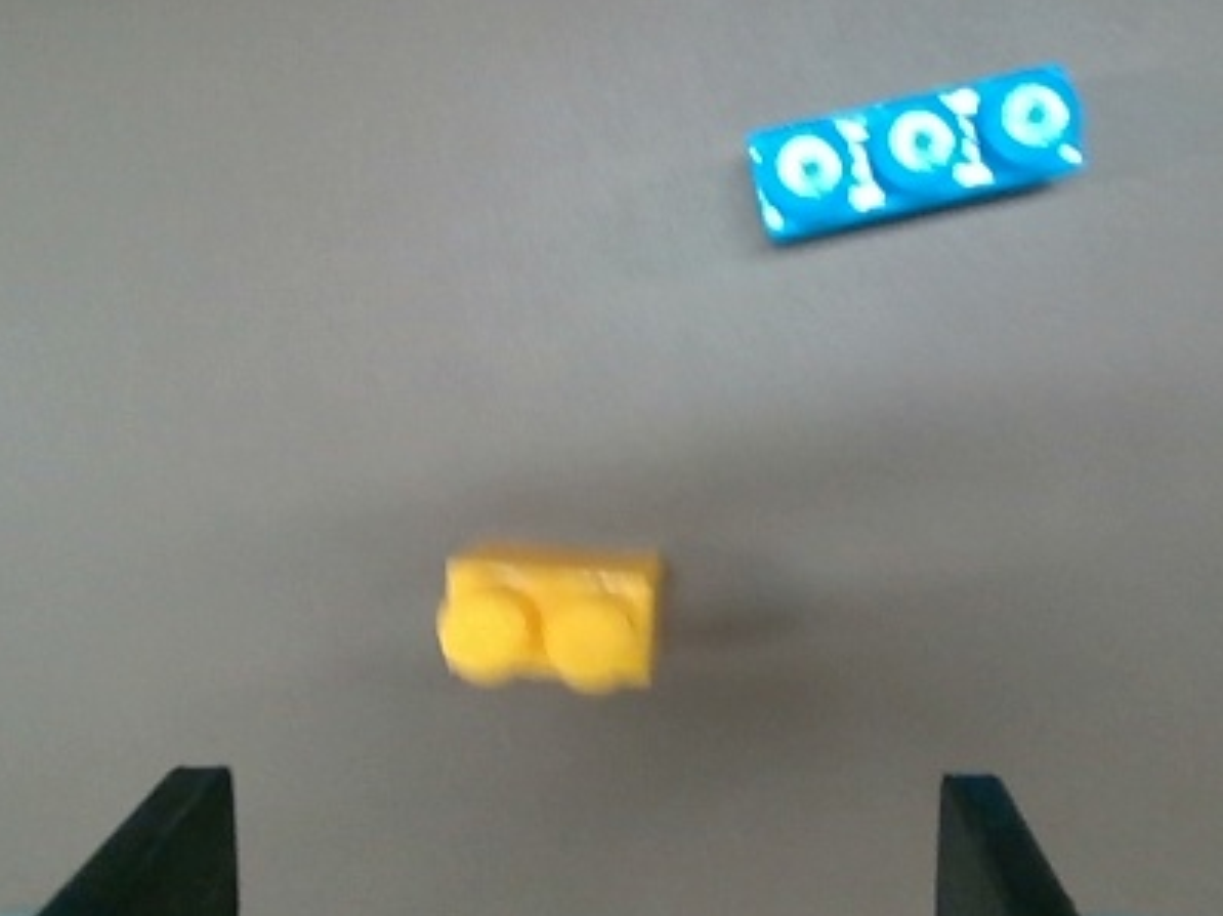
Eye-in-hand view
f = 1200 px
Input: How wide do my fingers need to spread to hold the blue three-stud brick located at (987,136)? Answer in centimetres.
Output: 3.2 cm.
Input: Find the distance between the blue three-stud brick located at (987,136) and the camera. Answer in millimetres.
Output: 335 mm.
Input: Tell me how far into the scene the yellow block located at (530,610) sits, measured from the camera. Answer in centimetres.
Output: 35.3 cm.
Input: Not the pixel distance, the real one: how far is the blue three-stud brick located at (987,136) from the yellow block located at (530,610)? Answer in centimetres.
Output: 19.0 cm.
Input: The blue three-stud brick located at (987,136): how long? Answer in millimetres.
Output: 94 mm.
